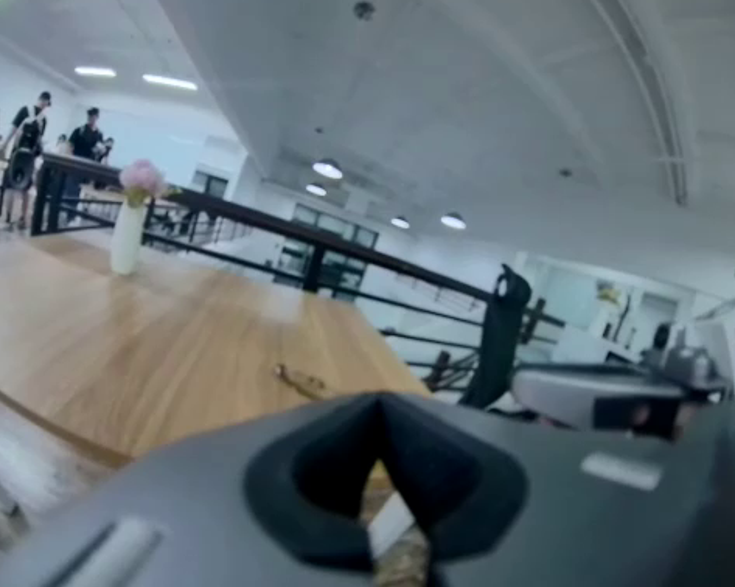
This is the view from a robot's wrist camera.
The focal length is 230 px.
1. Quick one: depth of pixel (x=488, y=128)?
Around 2.89 m.
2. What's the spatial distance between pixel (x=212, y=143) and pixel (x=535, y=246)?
Around 7.25 m.
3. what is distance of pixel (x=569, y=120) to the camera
Around 2.02 m.
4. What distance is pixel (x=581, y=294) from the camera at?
Around 3.77 m.
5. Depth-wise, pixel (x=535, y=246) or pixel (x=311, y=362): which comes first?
Pixel (x=311, y=362).
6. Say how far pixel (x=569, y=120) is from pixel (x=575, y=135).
Around 0.33 m.
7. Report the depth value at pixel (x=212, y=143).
Around 3.90 m.
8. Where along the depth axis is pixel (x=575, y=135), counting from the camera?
Around 2.20 m.
